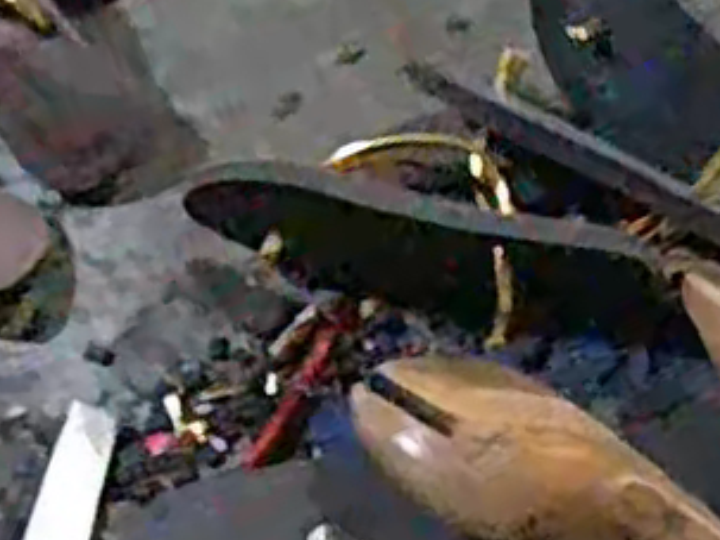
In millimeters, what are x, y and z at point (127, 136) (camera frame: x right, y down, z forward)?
(-117, -68, 787)

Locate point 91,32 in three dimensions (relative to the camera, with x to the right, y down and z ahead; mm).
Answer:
(-137, -125, 805)

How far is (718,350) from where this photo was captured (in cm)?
62.3

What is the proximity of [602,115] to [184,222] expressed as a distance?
8.86 inches

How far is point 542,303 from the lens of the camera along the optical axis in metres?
0.672

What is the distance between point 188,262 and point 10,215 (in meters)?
0.096

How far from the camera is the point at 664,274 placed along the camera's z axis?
65.4 cm

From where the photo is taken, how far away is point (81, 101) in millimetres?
787

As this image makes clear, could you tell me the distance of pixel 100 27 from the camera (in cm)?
81.4

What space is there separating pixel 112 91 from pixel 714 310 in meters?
0.346

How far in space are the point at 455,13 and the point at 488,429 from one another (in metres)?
0.310

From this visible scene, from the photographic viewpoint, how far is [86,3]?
81.9 cm

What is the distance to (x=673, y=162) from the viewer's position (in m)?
0.689

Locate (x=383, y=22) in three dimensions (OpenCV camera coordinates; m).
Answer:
(0.016, -0.144, 0.850)

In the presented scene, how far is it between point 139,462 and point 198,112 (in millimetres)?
208

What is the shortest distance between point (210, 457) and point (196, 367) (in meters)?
0.053

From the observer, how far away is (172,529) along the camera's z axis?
26.92 inches

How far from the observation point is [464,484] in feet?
2.058
